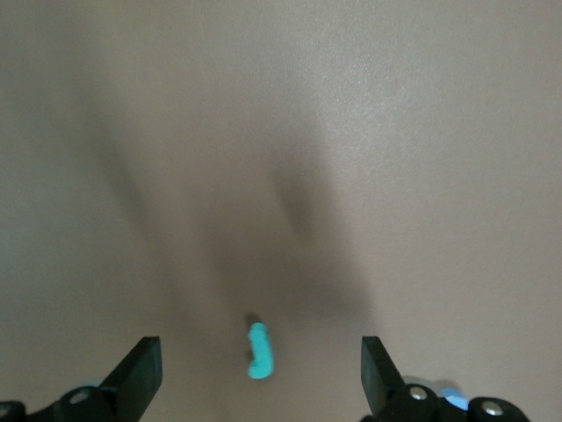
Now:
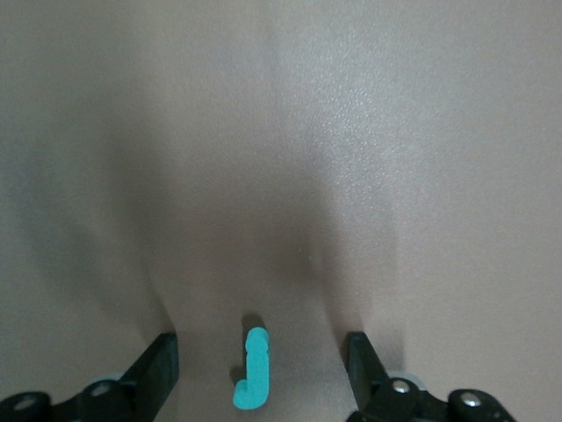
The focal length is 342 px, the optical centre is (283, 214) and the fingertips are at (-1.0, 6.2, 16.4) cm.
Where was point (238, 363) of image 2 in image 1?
[246, 349]
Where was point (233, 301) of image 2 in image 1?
[232, 302]
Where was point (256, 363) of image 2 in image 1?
[261, 348]
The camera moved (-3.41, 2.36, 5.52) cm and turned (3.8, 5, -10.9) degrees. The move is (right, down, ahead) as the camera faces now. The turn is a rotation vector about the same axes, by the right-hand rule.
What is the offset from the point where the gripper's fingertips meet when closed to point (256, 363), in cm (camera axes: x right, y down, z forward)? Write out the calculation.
Same point in image 1: (261, 348)
Lens distortion: small
Without the rotation = (261, 348) rotated by (-3.8, -5, 10.9) degrees = (202, 367)
Parallax in x = 202 - 256 = -54 px
Pixels from centre = 202 - 283 = -81 px
Depth = (focal length * move right - pixels from centre * move ahead) / parallax = (342 * (-3.41) - (-81) * 5.52) / (-54) = (-1166.22 - (-447.12)) / (-54) = -719.1 / (-54) = 13.3 cm
Right of the camera = (x - centre x) * depth / focal length = (256 - 283) * 13.3 / 342 = -1.1 cm
Down from the camera = (y - centre y) * depth / focal length = (363 - 214) * 13.3 / 342 = 5.8 cm
Offset = (right, down, depth) - fingertips = (-1.1, 5.8, 13.3) - (-1.0, 6.2, 16.4) = (-0.1, -0.4, -3.1) cm
Is that point where the fingertips would close? maybe
